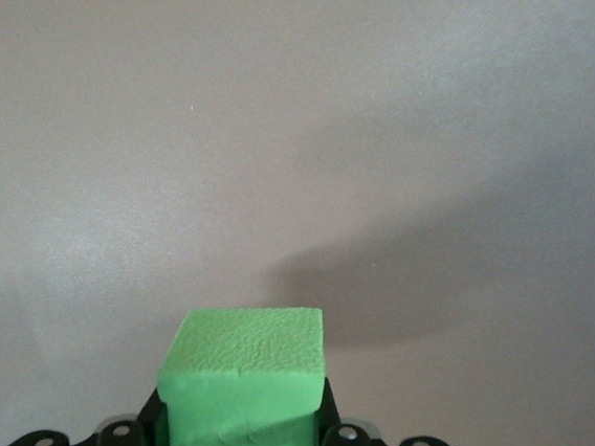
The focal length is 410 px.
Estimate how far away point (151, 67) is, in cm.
23.4
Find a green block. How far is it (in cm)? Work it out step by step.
Position in the image: (242, 372)
Edges: (168, 405), (318, 405)
Span in the image = 318 - 168 = 150 px
Actual span ≈ 4.9 cm
Distance = focal length · actual span / span in the image = 410 · 4.9 / 150 = 13.4 cm
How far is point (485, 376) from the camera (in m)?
0.257
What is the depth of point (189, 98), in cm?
23.6
